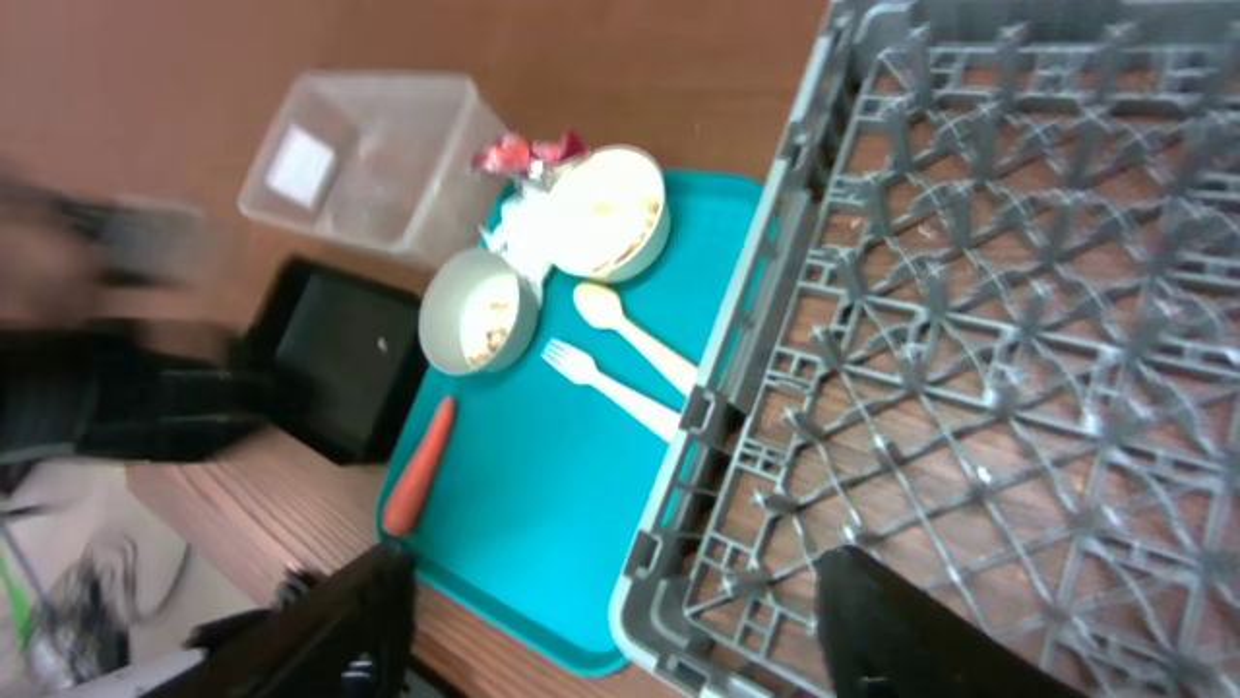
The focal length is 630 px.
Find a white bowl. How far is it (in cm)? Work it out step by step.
Pixel: (609, 194)
Opposite edges: (608, 148), (608, 282)
Span in pixels = 282 − 148 = 134 px
Actual span ≈ 12.1 cm
Depth = focal length × actual span / span in pixels = 630 × 12.1 / 134 = 56.9 cm
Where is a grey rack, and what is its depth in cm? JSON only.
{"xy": [961, 413], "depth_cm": 39.8}
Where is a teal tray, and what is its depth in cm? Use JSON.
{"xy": [545, 481], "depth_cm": 53.7}
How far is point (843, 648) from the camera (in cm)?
8.5
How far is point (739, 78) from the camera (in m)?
0.575
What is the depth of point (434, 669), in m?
0.537
